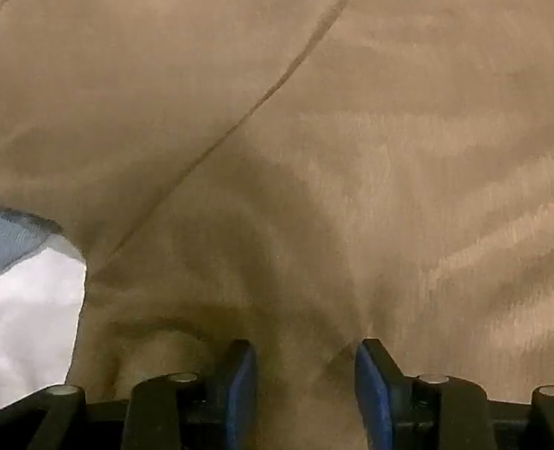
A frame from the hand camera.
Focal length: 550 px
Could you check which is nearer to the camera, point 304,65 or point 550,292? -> point 550,292
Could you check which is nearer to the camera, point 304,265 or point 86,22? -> point 304,265
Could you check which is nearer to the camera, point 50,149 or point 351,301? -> point 351,301
